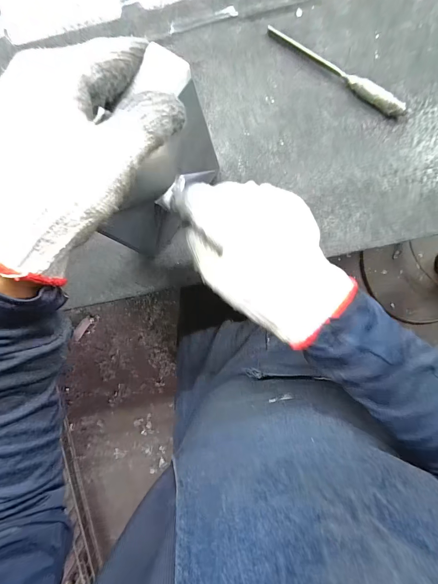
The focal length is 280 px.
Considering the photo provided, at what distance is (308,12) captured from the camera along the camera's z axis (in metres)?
0.316

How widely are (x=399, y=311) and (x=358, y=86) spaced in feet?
3.371

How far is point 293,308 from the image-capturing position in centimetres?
21.5

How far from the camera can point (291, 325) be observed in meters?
0.215

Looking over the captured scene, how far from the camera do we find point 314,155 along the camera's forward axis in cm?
32.4

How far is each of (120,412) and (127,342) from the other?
27.3cm

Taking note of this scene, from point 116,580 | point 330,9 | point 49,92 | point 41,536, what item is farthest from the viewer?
point 330,9

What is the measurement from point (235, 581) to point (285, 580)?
0.033 metres

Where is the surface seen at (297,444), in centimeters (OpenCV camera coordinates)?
(6.3, 12.3, 22.8)

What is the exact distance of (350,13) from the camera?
0.318 m

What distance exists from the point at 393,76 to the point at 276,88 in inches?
5.36

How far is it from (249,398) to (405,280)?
105.4cm

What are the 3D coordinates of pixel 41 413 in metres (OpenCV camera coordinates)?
(-0.131, 0.090, 0.208)

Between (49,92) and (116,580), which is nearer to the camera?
(49,92)

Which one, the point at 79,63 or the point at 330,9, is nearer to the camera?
the point at 79,63

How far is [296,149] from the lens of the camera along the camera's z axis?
0.323 meters

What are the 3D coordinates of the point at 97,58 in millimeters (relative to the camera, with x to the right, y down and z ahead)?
(-71, -137, 165)

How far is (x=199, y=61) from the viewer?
31.5 cm

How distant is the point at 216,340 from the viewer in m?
0.443

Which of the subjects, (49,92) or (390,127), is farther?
(390,127)

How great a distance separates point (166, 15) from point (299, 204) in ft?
0.933

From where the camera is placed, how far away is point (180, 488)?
0.788 feet

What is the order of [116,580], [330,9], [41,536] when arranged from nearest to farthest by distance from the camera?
[116,580], [41,536], [330,9]
